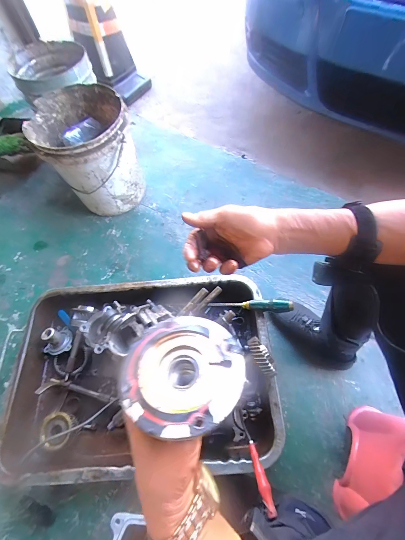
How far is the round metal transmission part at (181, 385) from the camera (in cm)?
25.4
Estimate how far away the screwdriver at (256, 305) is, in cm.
67.4
